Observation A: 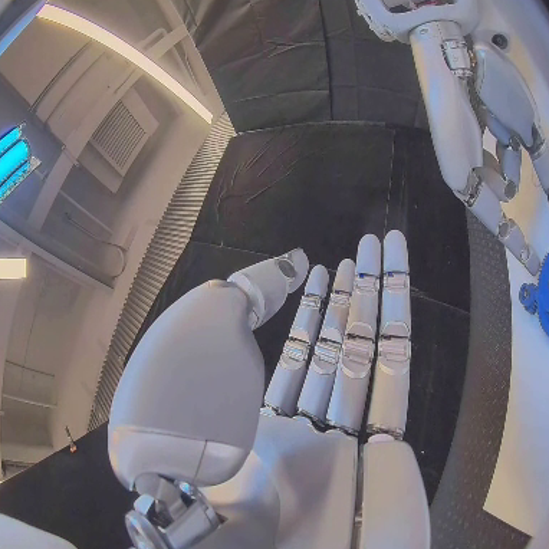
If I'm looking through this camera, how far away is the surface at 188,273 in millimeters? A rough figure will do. 1047
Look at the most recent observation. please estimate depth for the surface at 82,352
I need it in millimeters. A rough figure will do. 1096
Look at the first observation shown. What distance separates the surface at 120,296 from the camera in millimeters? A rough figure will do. 1376
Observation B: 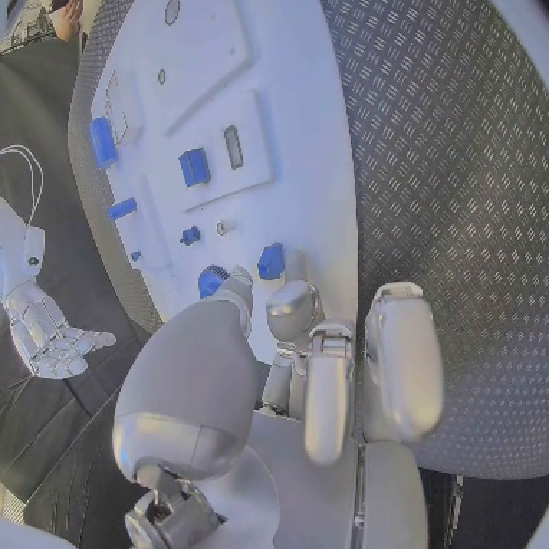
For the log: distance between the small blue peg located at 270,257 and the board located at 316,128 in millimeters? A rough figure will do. 77
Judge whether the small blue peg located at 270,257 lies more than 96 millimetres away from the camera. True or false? true
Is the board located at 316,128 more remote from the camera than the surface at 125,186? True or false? false
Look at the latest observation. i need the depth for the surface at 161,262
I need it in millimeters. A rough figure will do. 238
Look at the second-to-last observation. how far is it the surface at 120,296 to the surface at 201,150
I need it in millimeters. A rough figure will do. 1373
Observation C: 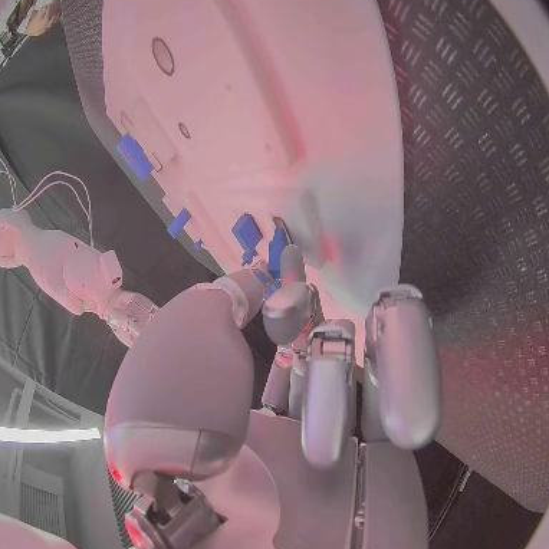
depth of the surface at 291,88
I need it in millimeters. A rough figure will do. 73
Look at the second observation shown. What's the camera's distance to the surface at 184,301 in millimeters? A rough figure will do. 269
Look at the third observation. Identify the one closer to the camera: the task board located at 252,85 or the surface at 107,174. task board located at 252,85
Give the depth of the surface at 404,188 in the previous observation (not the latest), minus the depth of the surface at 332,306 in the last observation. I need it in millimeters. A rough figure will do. -87
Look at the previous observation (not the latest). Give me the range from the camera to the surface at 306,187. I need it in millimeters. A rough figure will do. 126
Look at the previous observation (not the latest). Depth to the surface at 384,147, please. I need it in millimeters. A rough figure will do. 98
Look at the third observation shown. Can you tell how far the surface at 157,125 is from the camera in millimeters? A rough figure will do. 158
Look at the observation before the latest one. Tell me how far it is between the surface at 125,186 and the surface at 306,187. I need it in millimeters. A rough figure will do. 281
